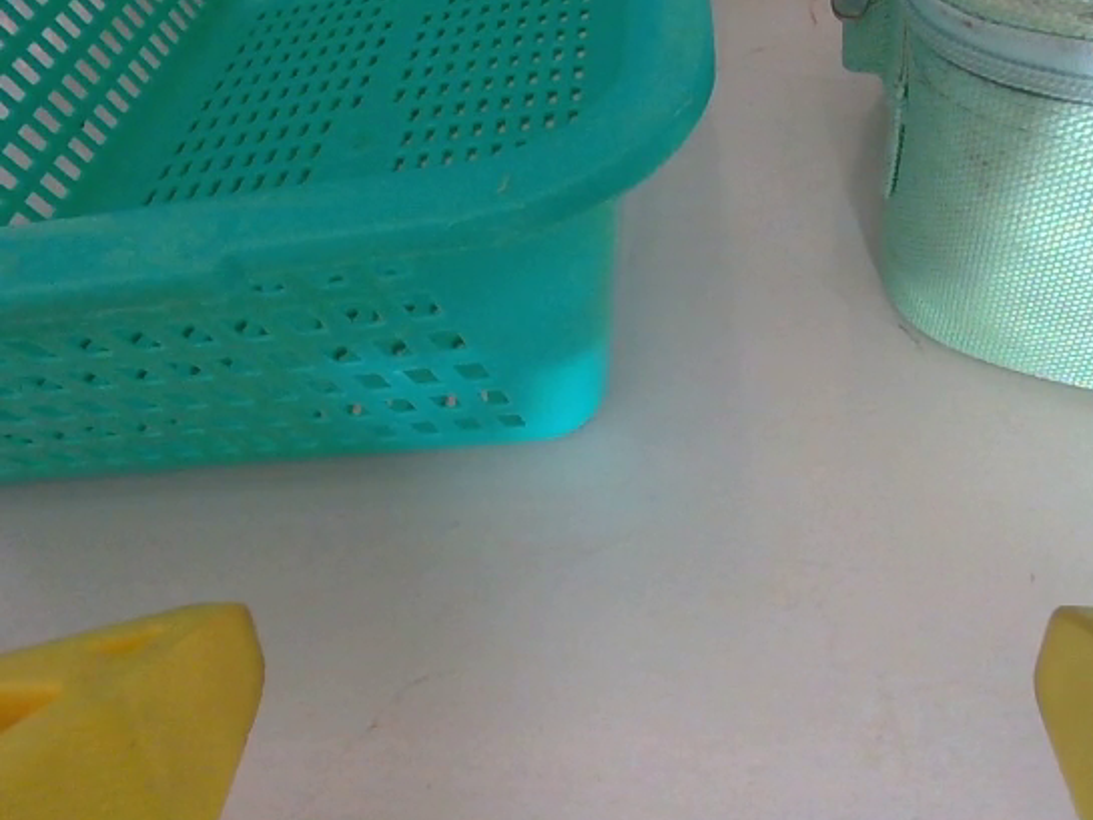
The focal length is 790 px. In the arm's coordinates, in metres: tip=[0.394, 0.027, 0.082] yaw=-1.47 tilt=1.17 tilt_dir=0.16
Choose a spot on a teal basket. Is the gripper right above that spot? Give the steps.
Teal basket: pixel (327, 129)
Spot straight below the gripper: (698, 781)
Error right in the picture ≈ -0.134 m
Error up in the picture ≈ 0.229 m
Picture right, in the arm's axes = (cos(yaw), sin(yaw)) = (cos(-1.47), sin(-1.47)) = (0.101, -0.995)
Picture up, in the arm's axes = (-sin(yaw), cos(yaw)) = (0.995, 0.101)
Move = error right × picture right + error up × picture up = -0.134 × (0.101, -0.995) + 0.229 × (0.995, 0.101) = (0.214, 0.156) m
Target = tip + move = (0.394, 0.027) + (0.214, 0.156) = (0.608, 0.183) m
Length of the move = √(0.214² + 0.156²) = 0.265 m
Lined up (within 0.02 m)? 0.265 ≥ 0.02, so no
